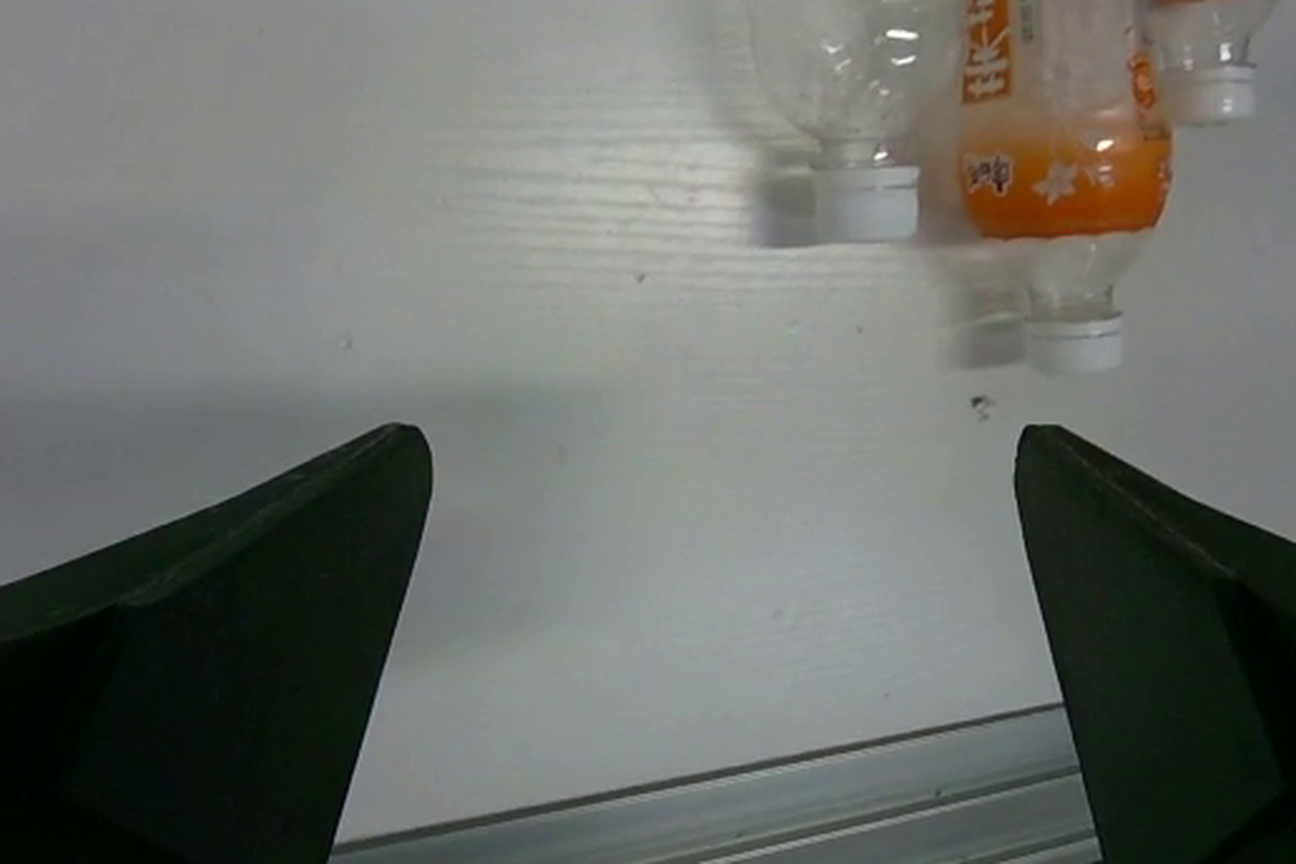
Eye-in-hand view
Compared with 5 cm, is the white cap near x=865, y=204 narrower? yes
Determine if the white cap near x=865, y=204 sits right or left of the orange plastic bottle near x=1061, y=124 in the picture. left
